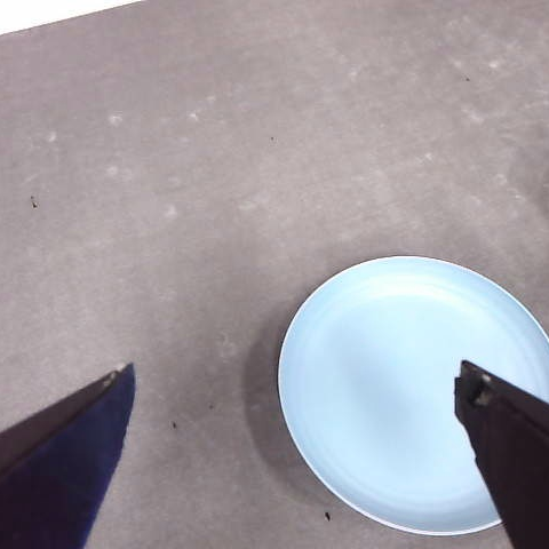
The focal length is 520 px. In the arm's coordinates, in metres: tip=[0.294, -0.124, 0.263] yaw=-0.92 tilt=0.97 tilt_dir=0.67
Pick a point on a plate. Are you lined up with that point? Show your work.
Plate: pixel (421, 392)
Spot straight below the gripper: (309, 539)
Gap right in the image: about 0.085 m
Gap up in the image: about 0.095 m
Image right, in the arm's axes = (cos(yaw), sin(yaw)) = (cos(-0.92), sin(-0.92)) = (0.606, -0.796)
Image up, in the arm's axes = (-sin(yaw), cos(yaw)) = (0.796, 0.606)
Move = gap right * image right + gap up * image up = 0.085 * (0.606, -0.796) + 0.095 * (0.796, 0.606) = (0.127, -0.010) m
Target = tip + move = (0.294, -0.124) + (0.127, -0.010) = (0.421, -0.134) m
Length of the move = sqrt(0.127^2 + (-0.010)^2) = 0.127 m
Lined up (within 0.02 m)? 0.127 >= 0.02, so no
